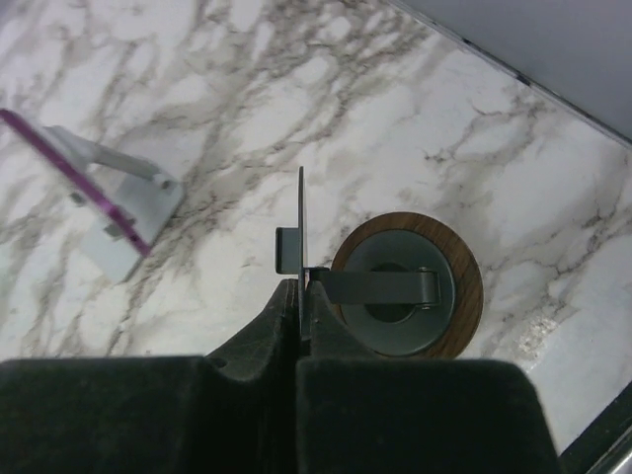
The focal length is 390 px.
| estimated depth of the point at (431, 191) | 30.0 cm |
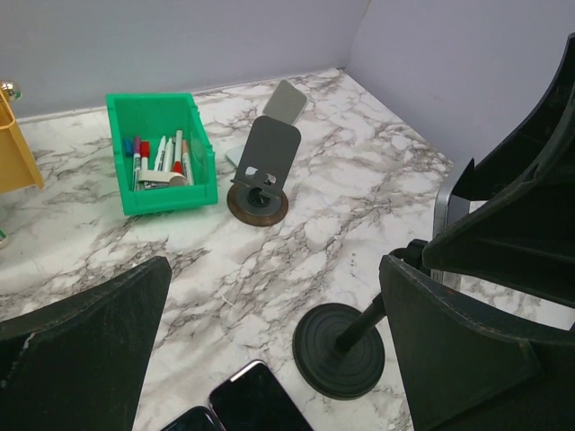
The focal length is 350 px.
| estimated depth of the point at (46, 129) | 52.8 cm |
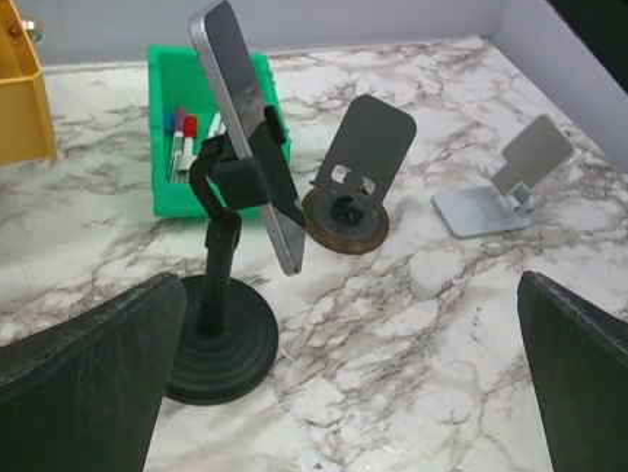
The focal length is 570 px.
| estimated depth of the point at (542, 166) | 57.4 cm |
